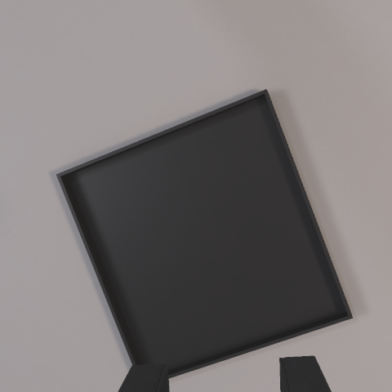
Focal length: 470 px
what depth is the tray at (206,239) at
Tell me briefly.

Depth: 308 mm.

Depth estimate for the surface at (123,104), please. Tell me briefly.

Maybe 315 mm.

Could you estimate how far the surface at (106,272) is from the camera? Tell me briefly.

About 325 mm.

